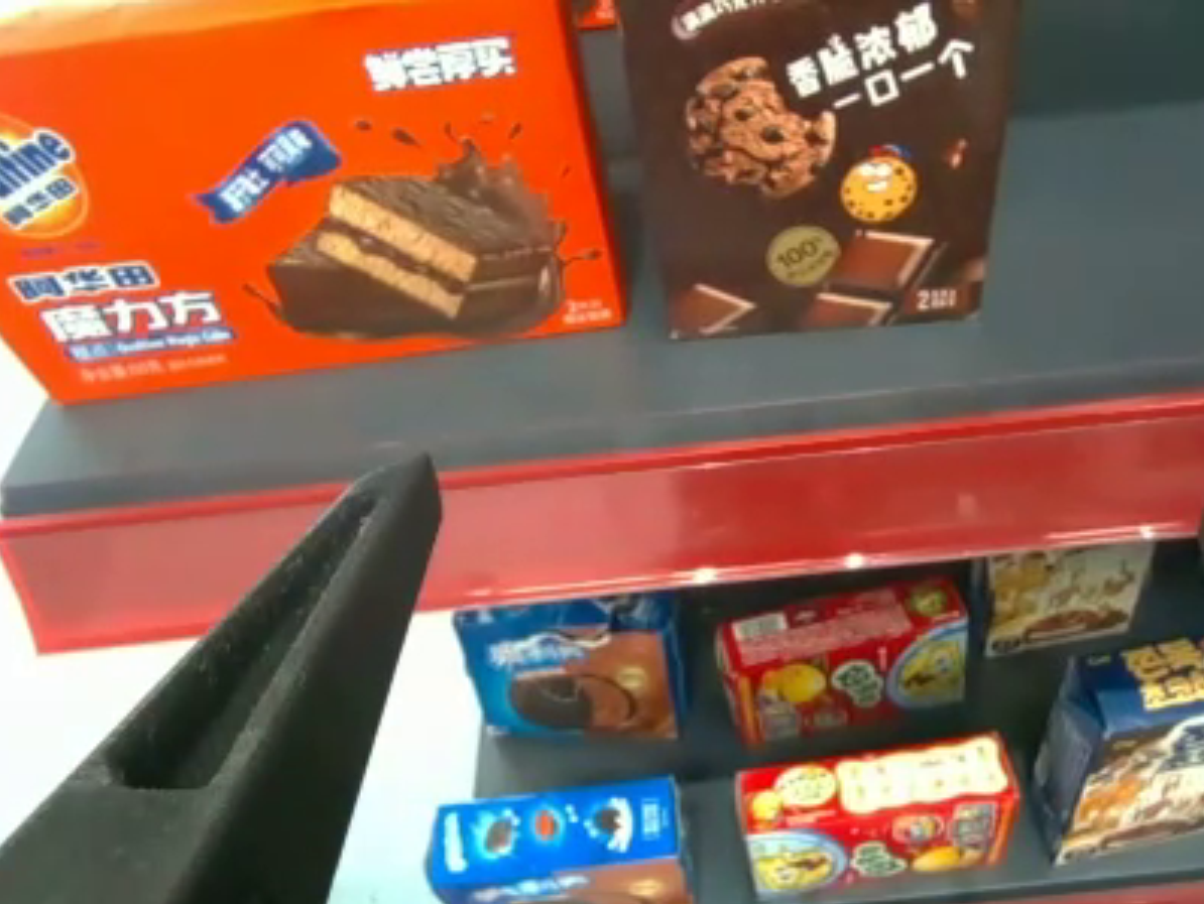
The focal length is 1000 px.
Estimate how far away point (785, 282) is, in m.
0.181
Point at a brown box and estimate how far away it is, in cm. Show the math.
Location: (818, 107)
Endpoints: (645, 169), (996, 169)
Span in the image = 996 - 645 = 351 px
Actual span ≈ 5.8 cm
Depth = focal length * actual span / span in the image = 1000 * 5.8 / 351 = 16.5 cm
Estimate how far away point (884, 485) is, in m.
0.179
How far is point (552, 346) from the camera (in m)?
0.192
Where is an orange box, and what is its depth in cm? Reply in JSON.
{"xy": [228, 191], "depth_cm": 16.5}
